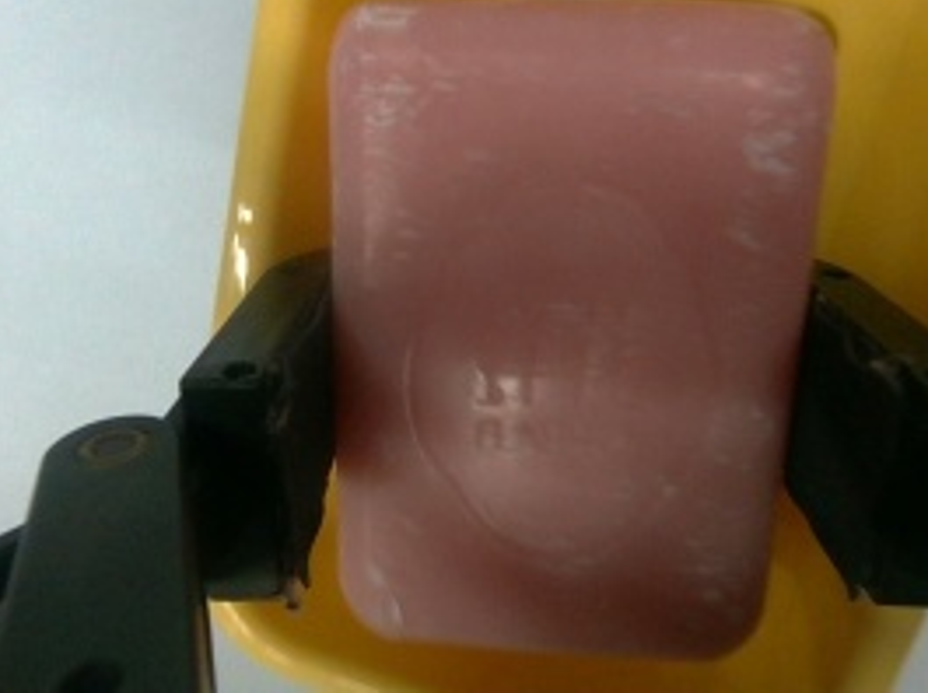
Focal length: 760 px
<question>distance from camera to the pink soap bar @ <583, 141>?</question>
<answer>I'd estimate 0.066 m.</answer>
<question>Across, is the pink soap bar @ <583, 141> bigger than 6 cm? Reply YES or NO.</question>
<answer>NO</answer>
